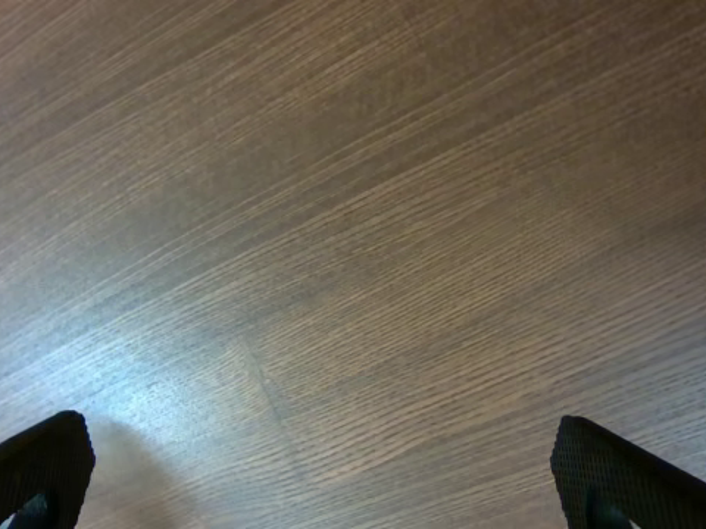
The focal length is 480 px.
Prompt: Point <536, 31> to point <625, 105>, how far, in centimeters? Return JSON.
Response: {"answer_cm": 6.0}

Prompt: Tell me if point <625, 105> is farther away than point <50, 31>. Return JSON.
Response: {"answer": false}

Prompt: Measure how far point <533, 365> and point <364, 265> are from each other. Give it in centimeters. Return JSON.
Response: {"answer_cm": 10.5}

Prompt: Distance between point <402, 422> and point <50, 31> please
Give it in centimeters. Return JSON.
Response: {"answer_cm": 33.5}

Prompt: I want to know how far point <533, 365> is from the camera. Give it in centimeters. Return JSON.
Response: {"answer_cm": 26.0}

